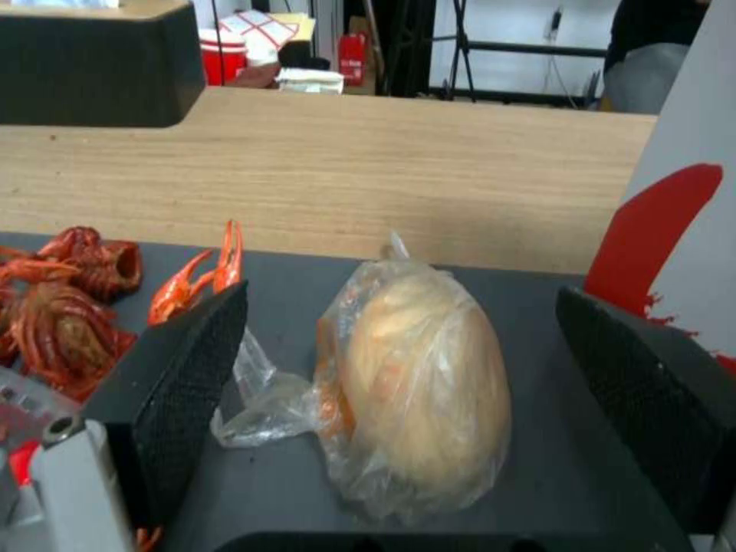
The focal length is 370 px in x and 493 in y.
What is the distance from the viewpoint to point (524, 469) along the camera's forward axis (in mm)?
172

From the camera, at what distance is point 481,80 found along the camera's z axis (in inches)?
92.67

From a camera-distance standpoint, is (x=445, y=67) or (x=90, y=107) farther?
(x=445, y=67)

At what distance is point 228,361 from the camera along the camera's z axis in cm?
10.5

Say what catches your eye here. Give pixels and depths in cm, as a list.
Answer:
- mat (537,369): 20.7 cm

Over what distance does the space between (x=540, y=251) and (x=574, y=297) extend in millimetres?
174

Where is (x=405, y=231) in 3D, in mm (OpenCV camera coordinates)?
(28, -25, 286)

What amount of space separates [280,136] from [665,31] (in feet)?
4.815

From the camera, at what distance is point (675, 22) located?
120.7cm

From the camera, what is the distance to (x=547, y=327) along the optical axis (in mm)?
227

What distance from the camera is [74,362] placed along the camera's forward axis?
0.601 ft

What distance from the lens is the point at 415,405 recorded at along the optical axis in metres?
0.140

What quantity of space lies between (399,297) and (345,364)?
3.2 centimetres

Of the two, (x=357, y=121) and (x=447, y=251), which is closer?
(x=447, y=251)

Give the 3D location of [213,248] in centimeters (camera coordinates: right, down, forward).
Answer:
(-11.2, -1.4, 26.9)

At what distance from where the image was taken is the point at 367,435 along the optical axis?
0.147 meters

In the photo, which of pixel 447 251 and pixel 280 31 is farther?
pixel 280 31

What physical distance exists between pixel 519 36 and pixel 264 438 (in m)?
2.524
